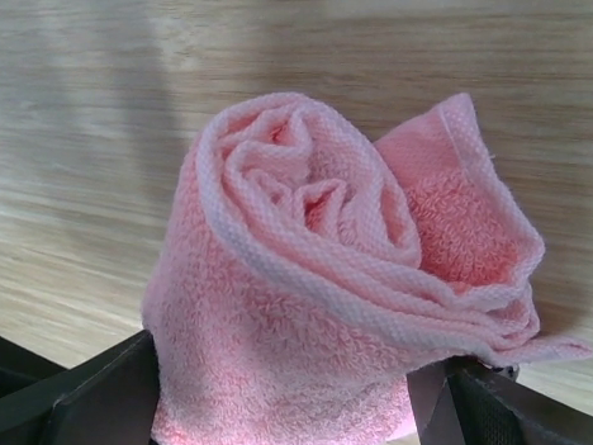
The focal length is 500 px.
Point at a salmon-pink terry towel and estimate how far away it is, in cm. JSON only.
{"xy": [333, 261], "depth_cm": 10.2}
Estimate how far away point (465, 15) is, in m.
0.101
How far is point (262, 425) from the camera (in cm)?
12.7
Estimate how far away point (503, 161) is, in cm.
11.4
